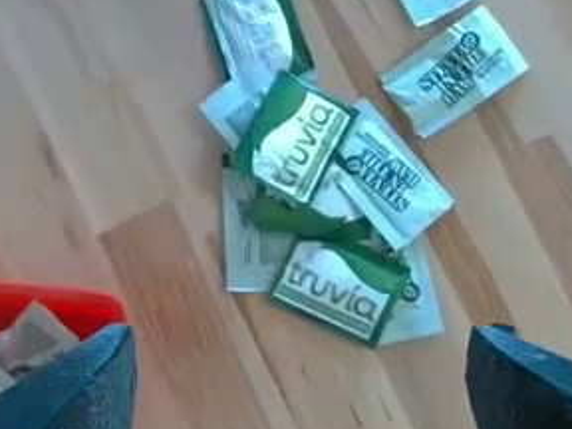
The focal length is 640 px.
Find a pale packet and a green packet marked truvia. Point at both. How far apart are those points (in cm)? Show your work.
Pale packet: pixel (394, 189), depth ≈ 28.5 cm
Green packet marked truvia: pixel (342, 285), depth ≈ 28.4 cm
Gap across the image ≈ 4.8 cm
Depth gap = 28.5 - 28.4 = 0.1 cm
Straight-line distance = √(gap across the image² + depth gap²) = √(4.8² + 0.1²) = 4.8 cm
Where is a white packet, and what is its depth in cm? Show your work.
Position in the image: (469, 62)
Opposite edges: (404, 108), (505, 36)
Size in pixels = √((505 - 404)² + (108 - 36)²) = 124 px
Actual size ≈ 5.5 cm
Distance from the camera = focal length × actual size / size in pixels = 640 × 5.5 / 124 = 28.4 cm
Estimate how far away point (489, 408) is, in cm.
9.7
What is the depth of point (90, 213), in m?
0.293
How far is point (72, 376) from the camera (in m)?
0.085
